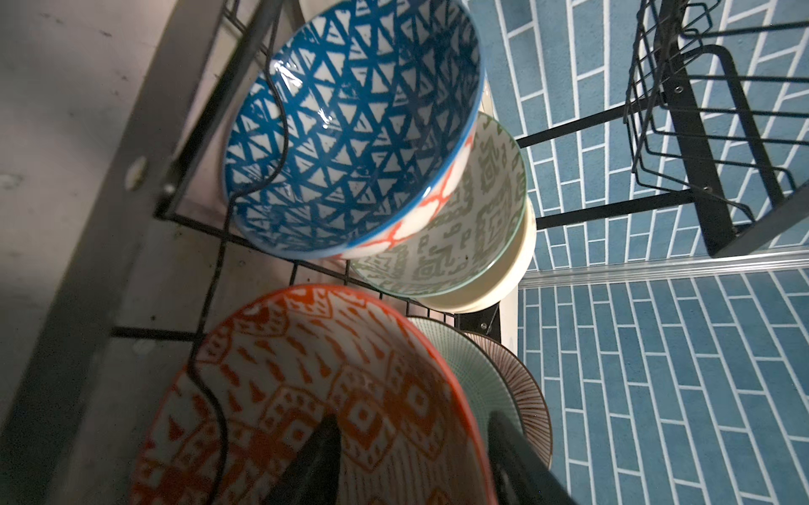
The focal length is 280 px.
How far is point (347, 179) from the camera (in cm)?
15.5
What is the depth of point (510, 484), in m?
0.07
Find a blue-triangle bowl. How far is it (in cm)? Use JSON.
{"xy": [349, 131], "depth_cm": 15.5}
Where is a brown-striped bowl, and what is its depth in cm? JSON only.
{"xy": [532, 393], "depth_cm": 18.5}
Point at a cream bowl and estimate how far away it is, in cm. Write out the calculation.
Position in the image: (508, 279)
Edges: (446, 311), (536, 228)
Size in pixels = √((536 - 446)² + (311 - 228)²) = 122 px
Actual size ≈ 7.9 cm
Depth = focal length × actual size / size in pixels = 280 × 7.9 / 122 = 18.1 cm
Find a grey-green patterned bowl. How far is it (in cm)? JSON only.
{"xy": [477, 209], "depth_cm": 19.3}
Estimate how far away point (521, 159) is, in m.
0.15
